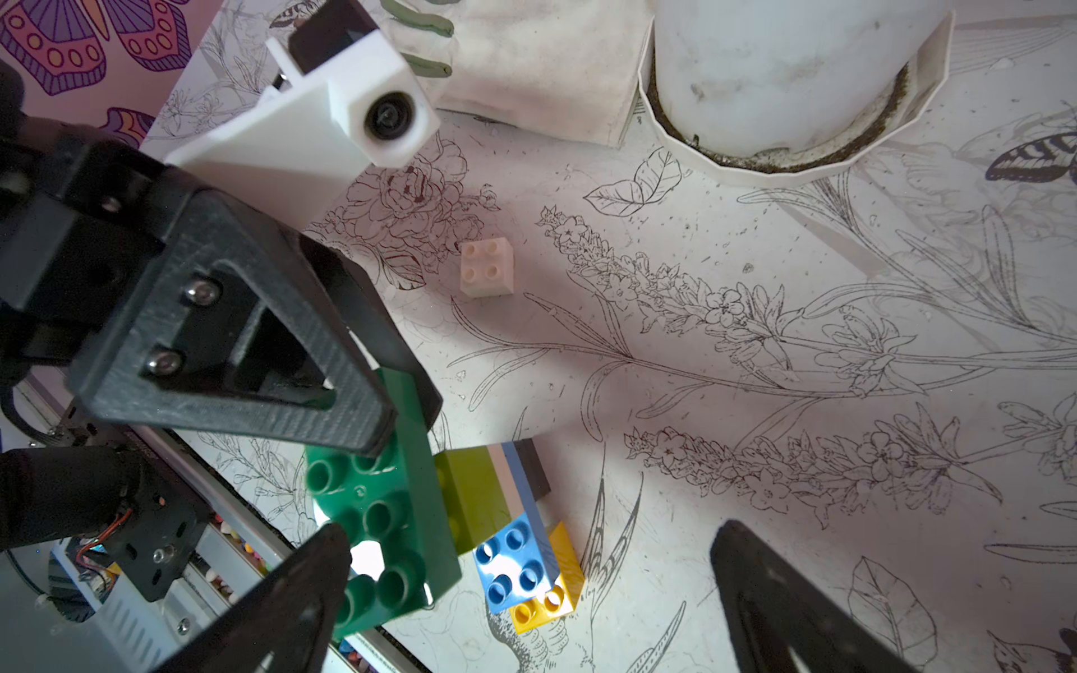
If the square white brick located at x=484, y=256 is ranked as less distant from the camera than the long dark green studded brick located at x=379, y=496, is that ranking correct or wrong?
=> Wrong
Turn the image a quarter turn anticlockwise: which of the square white brick located at x=484, y=256 or the long dark green studded brick located at x=379, y=496 is then nearer the right-hand edge?
=> The long dark green studded brick
If a background remover erased everything farther away than the nearer of the square white brick located at x=484, y=256 and the long dark green studded brick located at x=379, y=496, would the square white brick located at x=484, y=256 be erased?
=> Yes
If a banner gradually covered the image from the top down, which of the square white brick located at x=484, y=256 or the long dark green studded brick located at x=379, y=496 would be hidden first?
=> The square white brick
